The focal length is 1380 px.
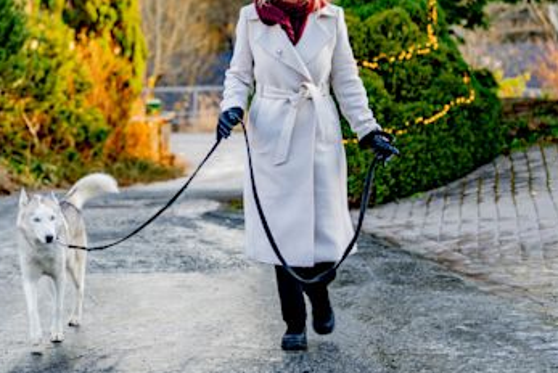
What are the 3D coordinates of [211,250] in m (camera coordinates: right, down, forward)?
(-0.57, 0.53, 11.59)

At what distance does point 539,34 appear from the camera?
138 feet

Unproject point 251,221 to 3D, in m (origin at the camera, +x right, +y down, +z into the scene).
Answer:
(-0.14, 0.18, 7.27)

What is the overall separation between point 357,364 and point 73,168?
1467 centimetres

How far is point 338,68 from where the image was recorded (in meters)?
7.35

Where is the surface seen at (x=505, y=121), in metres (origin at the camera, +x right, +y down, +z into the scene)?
(2.95, -0.85, 18.10)

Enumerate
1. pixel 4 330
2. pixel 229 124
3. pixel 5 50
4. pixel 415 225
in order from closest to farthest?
pixel 229 124 → pixel 4 330 → pixel 415 225 → pixel 5 50

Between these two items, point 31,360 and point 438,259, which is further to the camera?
point 438,259

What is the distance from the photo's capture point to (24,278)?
758 cm

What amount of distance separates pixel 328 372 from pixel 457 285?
3.24 metres

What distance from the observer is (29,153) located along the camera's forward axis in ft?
67.9

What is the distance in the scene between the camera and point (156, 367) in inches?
272

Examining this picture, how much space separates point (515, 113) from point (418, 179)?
5.42 m

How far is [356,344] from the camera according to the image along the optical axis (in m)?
7.54

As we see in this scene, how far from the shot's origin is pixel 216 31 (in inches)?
2108

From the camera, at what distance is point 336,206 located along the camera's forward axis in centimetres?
729

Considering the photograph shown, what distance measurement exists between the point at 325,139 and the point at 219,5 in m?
47.4

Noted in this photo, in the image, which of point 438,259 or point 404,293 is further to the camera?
point 438,259

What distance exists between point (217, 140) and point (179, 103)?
3903cm

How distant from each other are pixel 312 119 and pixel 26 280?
1.82 m

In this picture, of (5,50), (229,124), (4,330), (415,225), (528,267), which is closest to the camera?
(229,124)

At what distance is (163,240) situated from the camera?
12.2 meters

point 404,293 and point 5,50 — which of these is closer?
point 404,293
